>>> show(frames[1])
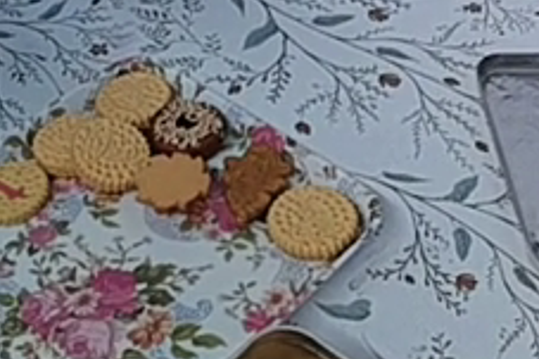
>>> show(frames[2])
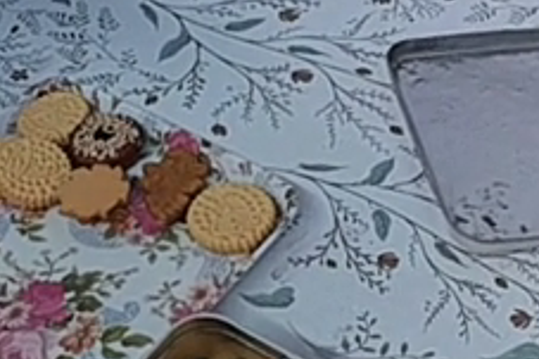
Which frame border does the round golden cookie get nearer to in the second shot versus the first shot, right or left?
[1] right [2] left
[1]
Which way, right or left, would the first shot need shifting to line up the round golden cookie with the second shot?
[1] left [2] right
[2]
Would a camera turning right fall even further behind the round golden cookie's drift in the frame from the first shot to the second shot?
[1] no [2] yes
[1]
